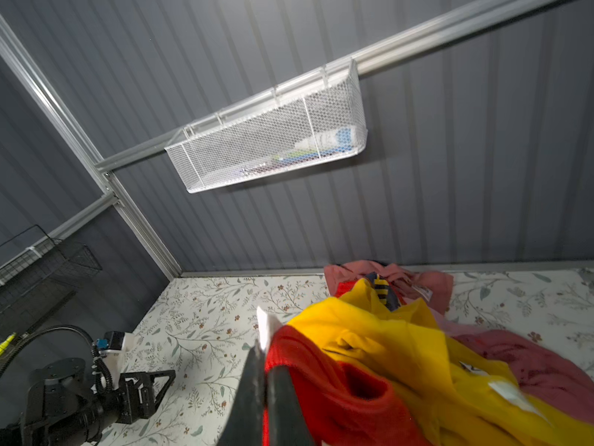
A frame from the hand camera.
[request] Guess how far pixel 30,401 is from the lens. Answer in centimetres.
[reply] around 30.9 centimeters
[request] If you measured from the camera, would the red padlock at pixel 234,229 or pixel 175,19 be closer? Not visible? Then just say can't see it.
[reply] can't see it
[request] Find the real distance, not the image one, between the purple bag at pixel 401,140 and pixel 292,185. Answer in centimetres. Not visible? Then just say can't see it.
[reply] can't see it
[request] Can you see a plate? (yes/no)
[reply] no
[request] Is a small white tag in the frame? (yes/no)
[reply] yes
